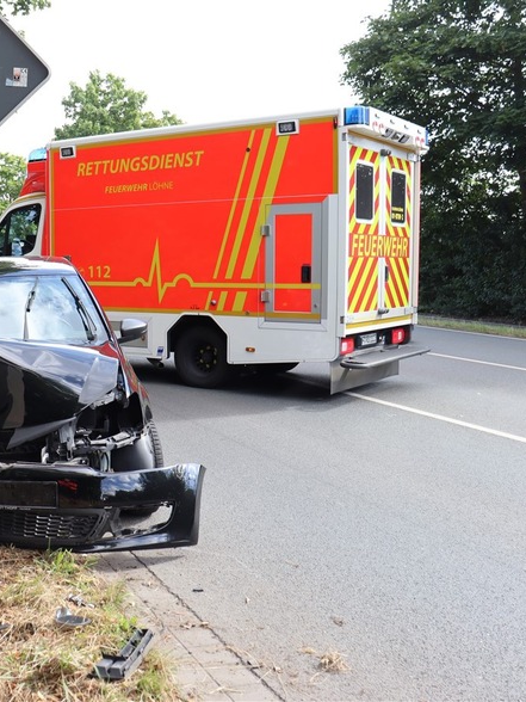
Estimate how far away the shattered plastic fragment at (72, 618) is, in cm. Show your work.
Edges: (57, 609), (88, 623)
Actual size ~ 14.2 cm
Size in the image = sqrt((88 - 57)**2 + (623 - 609)**2) = 34 px
Focal length ~ 850 px
Depth = focal length * actual size / size in the image = 850 * 14.2 / 34 = 355.0 cm
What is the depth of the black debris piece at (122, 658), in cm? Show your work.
Edges: (92, 675), (154, 634)
Actual size ~ 27.9 cm
Size in the image = sqrt((154 - 92)**2 + (675 - 634)**2) = 74 px
Depth = focal length * actual size / size in the image = 850 * 27.9 / 74 = 320.5 cm
